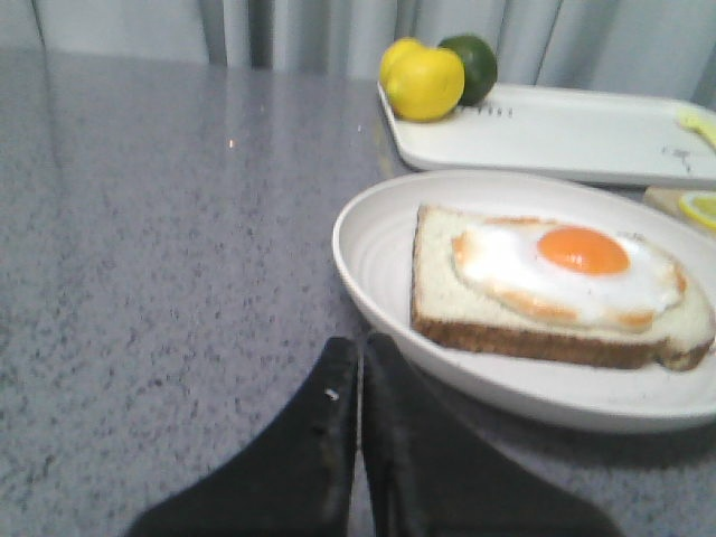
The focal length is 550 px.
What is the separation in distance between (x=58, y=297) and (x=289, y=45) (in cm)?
50.5

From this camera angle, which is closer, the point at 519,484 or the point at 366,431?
the point at 519,484

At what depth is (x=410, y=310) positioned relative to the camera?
0.256 metres

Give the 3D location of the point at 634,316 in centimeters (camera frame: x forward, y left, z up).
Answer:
(22.7, -11.3, -3.0)

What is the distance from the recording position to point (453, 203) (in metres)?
0.339

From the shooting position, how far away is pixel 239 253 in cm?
29.1

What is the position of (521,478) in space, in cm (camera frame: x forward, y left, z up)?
(6.7, -2.0, -2.8)

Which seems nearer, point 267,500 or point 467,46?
point 267,500

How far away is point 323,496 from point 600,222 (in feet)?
1.007

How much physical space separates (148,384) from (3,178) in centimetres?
22.4

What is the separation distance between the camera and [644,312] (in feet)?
0.749

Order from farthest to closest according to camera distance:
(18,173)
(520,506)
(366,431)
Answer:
1. (18,173)
2. (366,431)
3. (520,506)

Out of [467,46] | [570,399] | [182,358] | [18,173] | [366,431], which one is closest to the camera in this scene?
[366,431]

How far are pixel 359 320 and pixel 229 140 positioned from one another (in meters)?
0.252

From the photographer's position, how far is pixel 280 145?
0.443 m

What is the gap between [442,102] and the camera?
50.7 centimetres

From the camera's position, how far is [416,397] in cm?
9.0

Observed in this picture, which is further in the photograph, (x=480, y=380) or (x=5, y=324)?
(x=5, y=324)

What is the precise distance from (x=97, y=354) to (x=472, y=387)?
0.143 m

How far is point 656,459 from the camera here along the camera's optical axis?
7.60 inches

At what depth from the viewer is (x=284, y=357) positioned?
0.728ft

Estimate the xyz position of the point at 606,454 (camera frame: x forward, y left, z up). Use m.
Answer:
(0.193, -0.087, -0.074)

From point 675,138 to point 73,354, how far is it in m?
0.575
